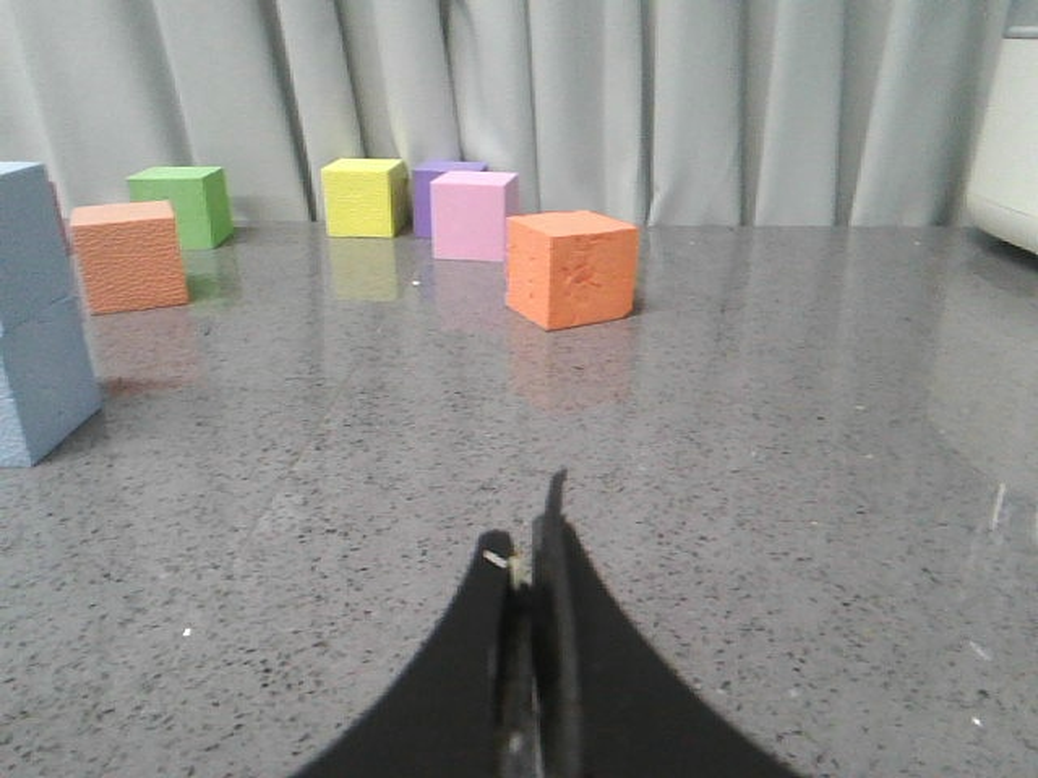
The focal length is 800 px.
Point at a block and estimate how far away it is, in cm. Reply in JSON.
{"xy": [571, 258], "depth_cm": 48.1}
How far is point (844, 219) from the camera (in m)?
0.765
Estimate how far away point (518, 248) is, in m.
0.508
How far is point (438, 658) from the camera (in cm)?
8.0
